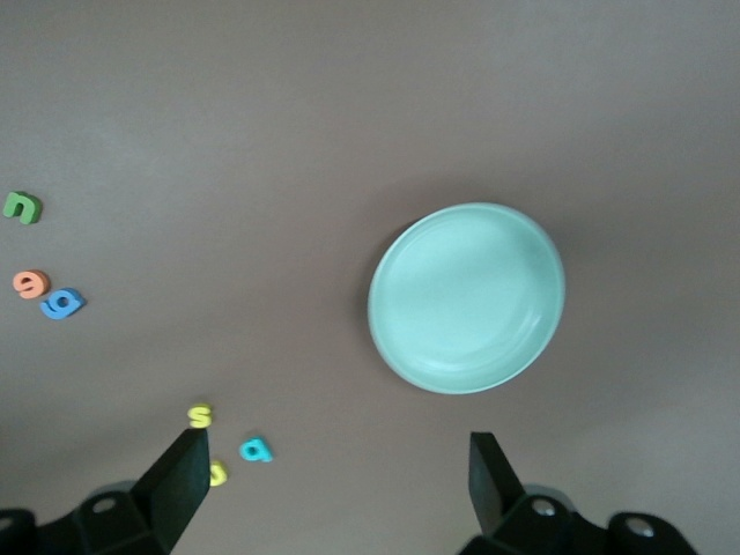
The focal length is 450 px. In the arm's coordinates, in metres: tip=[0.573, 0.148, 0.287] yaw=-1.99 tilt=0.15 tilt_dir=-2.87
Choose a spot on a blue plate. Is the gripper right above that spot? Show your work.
Blue plate: at (466, 301)
Spot straight below the gripper: (331, 272)
Offset right in the picture ≈ 0.140 m
Offset up in the picture ≈ -0.034 m
Picture right, in the arm's axes = (cos(yaw), sin(yaw)) = (cos(-1.99), sin(-1.99)) = (-0.407, -0.913)
Picture up, in the arm's axes = (-sin(yaw), cos(yaw)) = (0.913, -0.407)
Move = offset right × picture right + offset up × picture up = 0.140 × (-0.407, -0.913) + (-0.034) × (0.913, -0.407) = (-0.088, -0.114) m
Target = tip + move = (0.573, 0.148) + (-0.088, -0.114) = (0.485, 0.034) m
Length of the move = √((-0.088)² + (-0.114)²) = 0.144 m
Lined up (within 0.02 m)? 0.144 ≥ 0.02, so no
